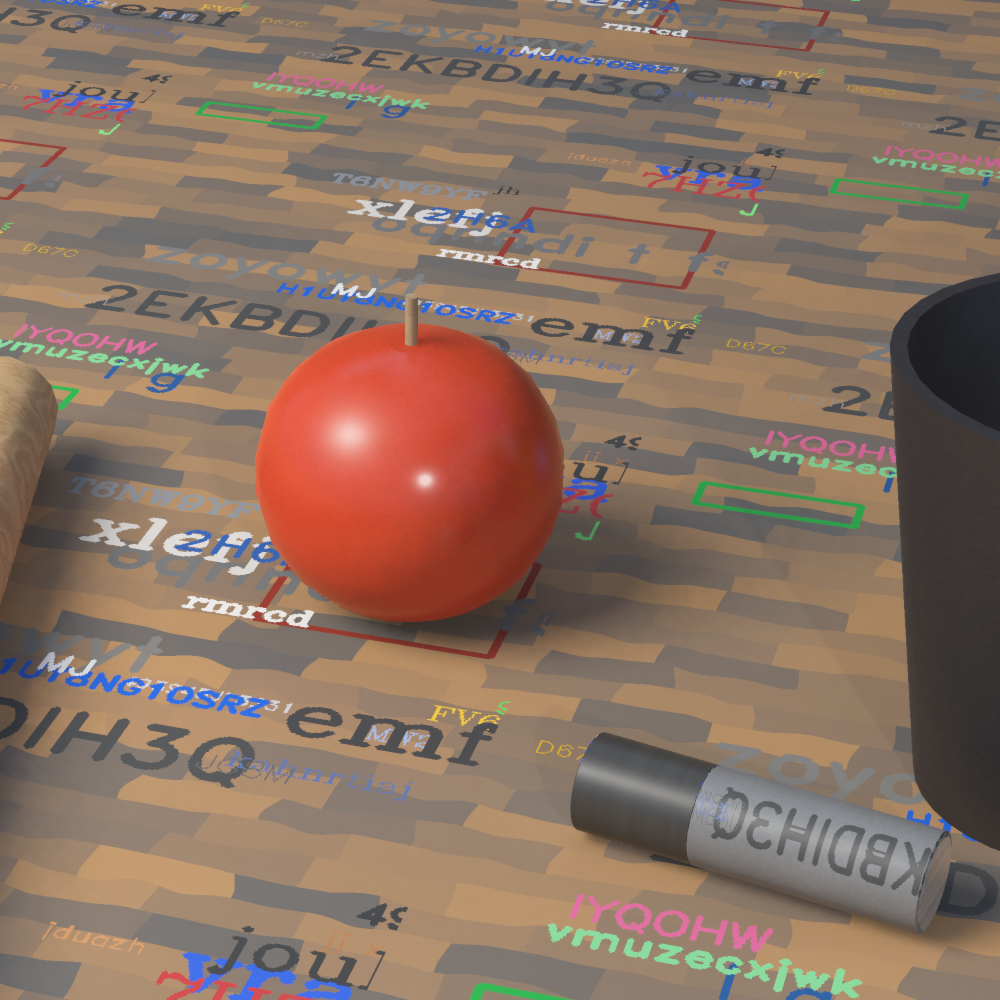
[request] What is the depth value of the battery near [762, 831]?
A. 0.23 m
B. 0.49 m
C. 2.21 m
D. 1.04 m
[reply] B
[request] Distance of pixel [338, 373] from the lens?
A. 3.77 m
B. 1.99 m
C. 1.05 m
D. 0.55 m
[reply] D
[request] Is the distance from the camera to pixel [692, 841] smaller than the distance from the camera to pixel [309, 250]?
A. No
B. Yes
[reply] B
